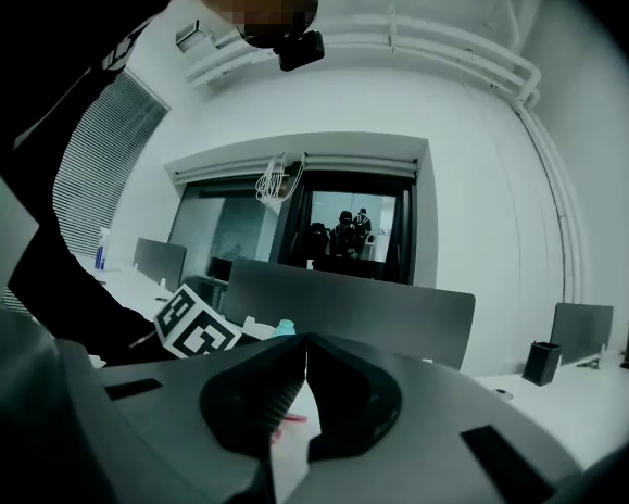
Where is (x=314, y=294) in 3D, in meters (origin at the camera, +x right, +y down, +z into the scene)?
(0.000, 0.123, 0.462)

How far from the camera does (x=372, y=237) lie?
110.6 cm

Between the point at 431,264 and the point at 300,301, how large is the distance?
550mm

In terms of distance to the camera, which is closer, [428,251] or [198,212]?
[428,251]

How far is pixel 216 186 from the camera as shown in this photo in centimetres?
146.0

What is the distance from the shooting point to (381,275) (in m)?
1.06

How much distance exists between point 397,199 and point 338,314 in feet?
3.04

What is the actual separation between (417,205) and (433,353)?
29.69 inches

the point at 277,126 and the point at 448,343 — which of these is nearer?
the point at 448,343

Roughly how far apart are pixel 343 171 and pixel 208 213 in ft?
4.33

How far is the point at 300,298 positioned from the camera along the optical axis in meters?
0.47

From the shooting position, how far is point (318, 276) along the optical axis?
0.47m

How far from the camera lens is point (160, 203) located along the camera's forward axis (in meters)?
1.24

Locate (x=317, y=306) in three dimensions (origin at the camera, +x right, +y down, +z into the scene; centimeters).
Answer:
(1.0, 15.6, 45.4)

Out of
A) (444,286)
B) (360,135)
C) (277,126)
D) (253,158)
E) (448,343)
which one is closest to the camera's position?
(448,343)

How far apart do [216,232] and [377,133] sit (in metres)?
1.43

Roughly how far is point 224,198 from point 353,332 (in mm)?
1567

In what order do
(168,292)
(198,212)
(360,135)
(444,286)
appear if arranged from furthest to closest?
(198,212) → (360,135) → (168,292) → (444,286)

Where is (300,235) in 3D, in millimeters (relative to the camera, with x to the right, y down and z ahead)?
(-96, -115, 1108)

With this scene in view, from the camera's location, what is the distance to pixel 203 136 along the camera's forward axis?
3.487 ft

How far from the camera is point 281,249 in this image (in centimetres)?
95.4

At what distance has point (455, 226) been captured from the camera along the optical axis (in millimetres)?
566

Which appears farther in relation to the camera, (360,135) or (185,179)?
(185,179)
